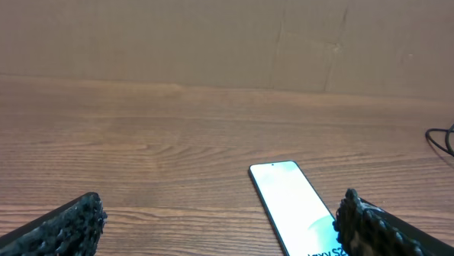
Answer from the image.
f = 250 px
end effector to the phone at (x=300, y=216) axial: 143 millimeters
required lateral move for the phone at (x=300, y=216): right
